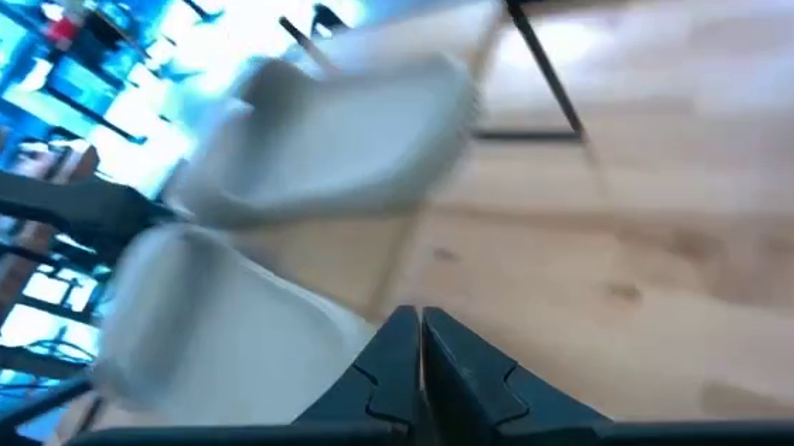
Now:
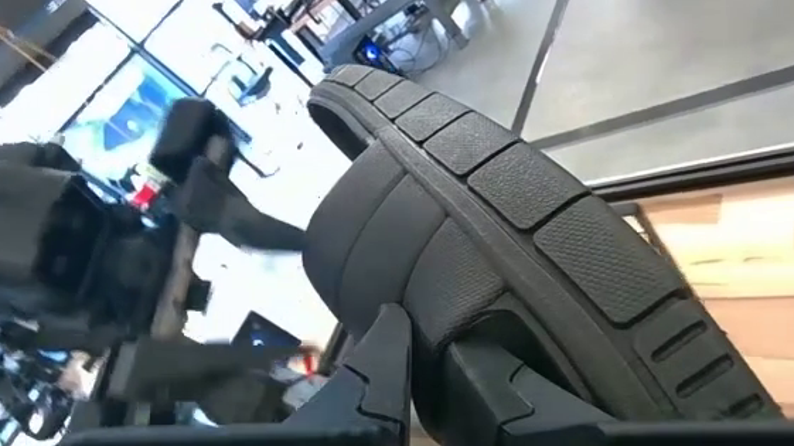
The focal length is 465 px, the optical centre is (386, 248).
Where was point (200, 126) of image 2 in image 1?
moved
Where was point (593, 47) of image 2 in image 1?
out of view
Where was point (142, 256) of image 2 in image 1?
moved
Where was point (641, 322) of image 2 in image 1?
moved
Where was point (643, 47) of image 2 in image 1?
out of view
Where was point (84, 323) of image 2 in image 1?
moved
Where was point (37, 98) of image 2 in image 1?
out of view
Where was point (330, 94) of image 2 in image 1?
out of view
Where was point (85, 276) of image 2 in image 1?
moved
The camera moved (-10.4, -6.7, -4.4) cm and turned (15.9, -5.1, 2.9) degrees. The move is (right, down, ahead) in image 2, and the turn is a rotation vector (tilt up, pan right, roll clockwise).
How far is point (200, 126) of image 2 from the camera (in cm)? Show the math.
In image 1: it moved, so can't triangulate
Estimated depth ≈ 25.8 cm
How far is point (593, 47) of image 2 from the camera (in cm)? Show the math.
In image 1: out of view, so can't triangulate
Estimated depth ≈ 246.4 cm
